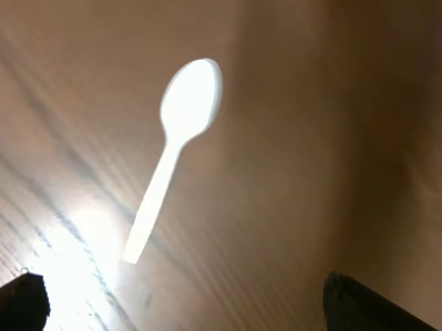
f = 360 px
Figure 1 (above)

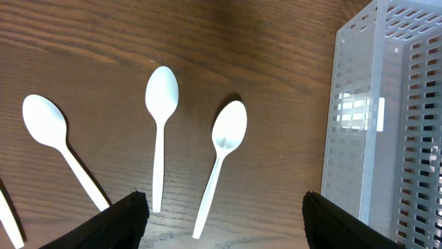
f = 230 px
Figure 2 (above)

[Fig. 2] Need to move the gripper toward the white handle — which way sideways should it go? Left.
